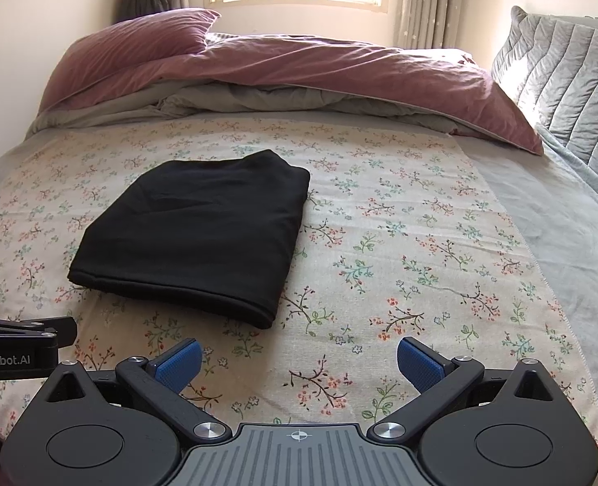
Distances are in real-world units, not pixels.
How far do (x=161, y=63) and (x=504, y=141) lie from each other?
1.033 meters

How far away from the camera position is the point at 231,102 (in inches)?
28.72

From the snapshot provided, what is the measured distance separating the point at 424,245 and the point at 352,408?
0.238m

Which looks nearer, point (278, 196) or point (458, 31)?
point (278, 196)

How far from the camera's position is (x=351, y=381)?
0.778 ft

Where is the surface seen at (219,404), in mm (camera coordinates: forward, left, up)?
(218, 66, -131)

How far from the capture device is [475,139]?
738mm

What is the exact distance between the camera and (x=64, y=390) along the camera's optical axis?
0.060m

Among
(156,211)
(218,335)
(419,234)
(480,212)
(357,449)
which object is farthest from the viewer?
(480,212)

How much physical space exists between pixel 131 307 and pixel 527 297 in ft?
1.562

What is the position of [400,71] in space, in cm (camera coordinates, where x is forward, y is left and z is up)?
(69.6, -27.0, 46.7)

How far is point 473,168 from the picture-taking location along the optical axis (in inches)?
22.97

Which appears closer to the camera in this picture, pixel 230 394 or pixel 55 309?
pixel 230 394

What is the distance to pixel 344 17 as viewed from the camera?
195.8 cm

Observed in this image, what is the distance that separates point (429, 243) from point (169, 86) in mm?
771

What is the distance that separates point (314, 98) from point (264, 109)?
13.3 centimetres

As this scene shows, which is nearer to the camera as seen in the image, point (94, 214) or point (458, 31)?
point (94, 214)

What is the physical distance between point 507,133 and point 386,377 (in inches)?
34.19

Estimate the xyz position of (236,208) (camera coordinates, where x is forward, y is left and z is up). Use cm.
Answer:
(36.8, 7.7, 4.3)

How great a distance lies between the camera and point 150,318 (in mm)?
275

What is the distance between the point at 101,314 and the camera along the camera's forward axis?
274 mm

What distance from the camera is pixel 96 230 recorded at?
0.309 metres

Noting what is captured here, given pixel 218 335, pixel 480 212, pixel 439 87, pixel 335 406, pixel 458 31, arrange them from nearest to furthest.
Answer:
pixel 335 406
pixel 218 335
pixel 480 212
pixel 439 87
pixel 458 31
